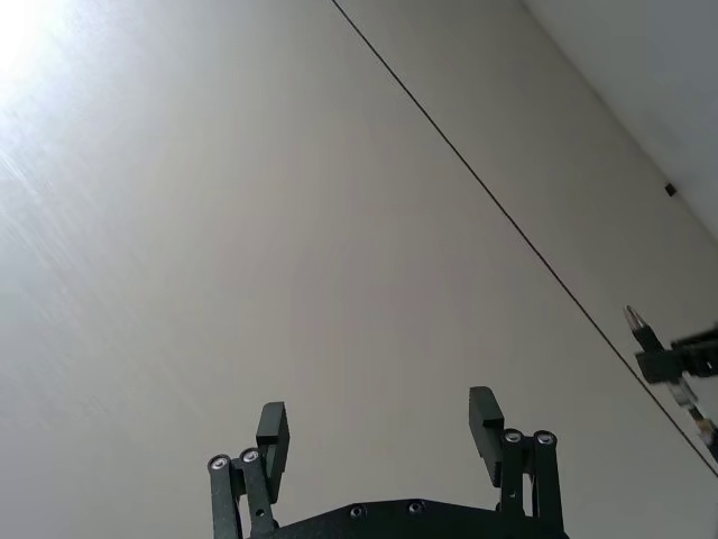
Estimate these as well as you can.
the surface at (484, 138) depth from viewpoint (mm):
556
the surface at (357, 439) depth from viewpoint (mm):
336
the surface at (315, 245) depth from viewpoint (mm):
401
the surface at (73, 291) depth from viewpoint (mm):
299
the surface at (300, 496) depth from viewpoint (mm):
302
the surface at (487, 25) depth from viewpoint (mm):
669
viewer distance to the surface at (102, 500) (mm):
257
